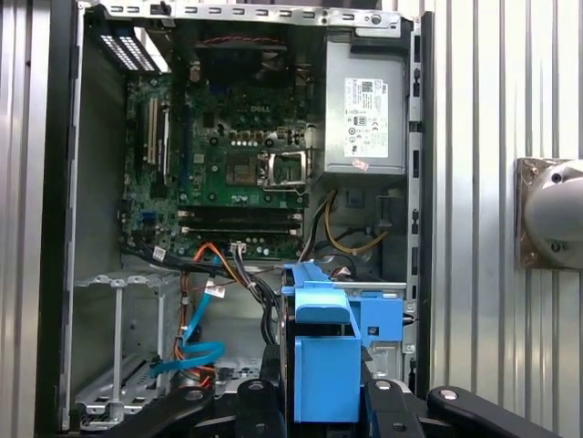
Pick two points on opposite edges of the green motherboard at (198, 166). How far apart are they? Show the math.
True span ≈ 24.2 cm
Opposite edges: (126, 162), (306, 173)
Apparent span = sqrt((306 - 126)^2 + (173 - 162)^2) = 180 px
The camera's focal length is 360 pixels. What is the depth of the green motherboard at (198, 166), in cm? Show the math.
Depth = focal length * true span / apparent span = 360 * 24.2 / 180 = 48.4 cm
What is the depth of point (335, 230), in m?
0.498
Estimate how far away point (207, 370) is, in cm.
36.9
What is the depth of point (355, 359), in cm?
11.0
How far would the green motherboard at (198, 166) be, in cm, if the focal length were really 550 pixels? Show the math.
Depth = focal length * true span / apparent span = 550 * 24.2 / 180 = 73.9 cm
